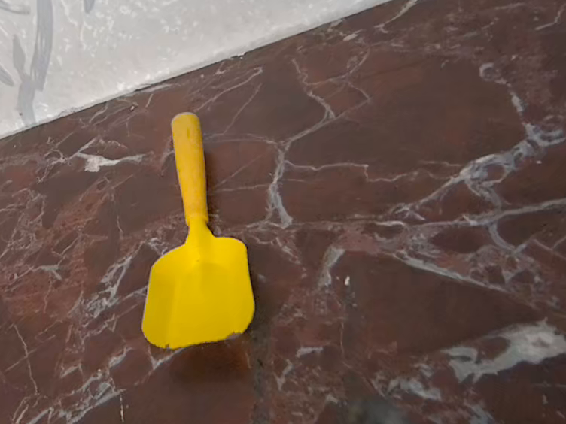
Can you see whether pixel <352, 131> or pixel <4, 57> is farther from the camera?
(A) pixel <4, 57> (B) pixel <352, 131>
A
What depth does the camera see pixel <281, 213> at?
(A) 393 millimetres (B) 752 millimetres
A
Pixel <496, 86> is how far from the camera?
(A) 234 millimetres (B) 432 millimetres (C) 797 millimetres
B
